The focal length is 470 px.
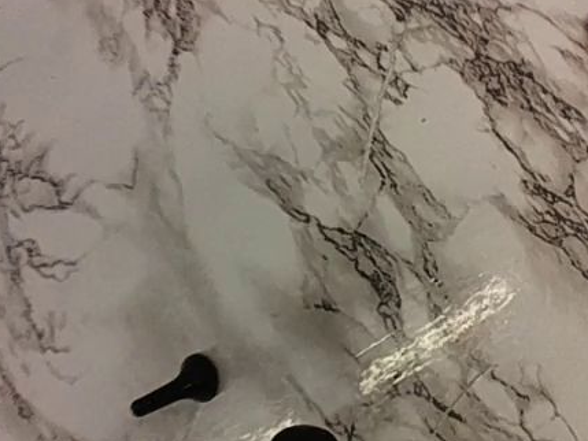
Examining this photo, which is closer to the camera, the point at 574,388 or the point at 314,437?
the point at 314,437

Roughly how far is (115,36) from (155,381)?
0.15 meters

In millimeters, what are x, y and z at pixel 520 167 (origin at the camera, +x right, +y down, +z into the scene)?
(83, -20, 159)

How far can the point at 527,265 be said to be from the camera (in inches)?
5.85

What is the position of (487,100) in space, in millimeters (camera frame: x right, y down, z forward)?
(74, -47, 168)

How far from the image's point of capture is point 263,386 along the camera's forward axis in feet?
0.47

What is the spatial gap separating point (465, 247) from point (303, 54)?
0.10 metres

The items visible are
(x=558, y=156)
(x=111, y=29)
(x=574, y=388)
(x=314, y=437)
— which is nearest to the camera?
(x=314, y=437)

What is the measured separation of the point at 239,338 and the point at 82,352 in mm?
58

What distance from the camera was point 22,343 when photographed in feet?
0.51

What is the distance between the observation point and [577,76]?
0.557 ft

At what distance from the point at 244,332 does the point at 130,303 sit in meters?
0.04

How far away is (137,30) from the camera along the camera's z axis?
0.19 metres

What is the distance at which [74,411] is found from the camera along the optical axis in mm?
145

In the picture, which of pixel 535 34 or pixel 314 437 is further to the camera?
pixel 535 34

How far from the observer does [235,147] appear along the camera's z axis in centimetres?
17.0

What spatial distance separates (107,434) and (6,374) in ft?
0.16

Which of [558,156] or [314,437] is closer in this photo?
[314,437]

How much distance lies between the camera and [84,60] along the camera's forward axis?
0.624ft

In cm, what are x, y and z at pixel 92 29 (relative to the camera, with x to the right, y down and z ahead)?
(-9.4, -9.0, 19.6)

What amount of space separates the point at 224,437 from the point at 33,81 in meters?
0.17

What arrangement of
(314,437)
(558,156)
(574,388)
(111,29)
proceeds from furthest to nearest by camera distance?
(111,29), (558,156), (574,388), (314,437)

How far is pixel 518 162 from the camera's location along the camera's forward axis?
0.525ft
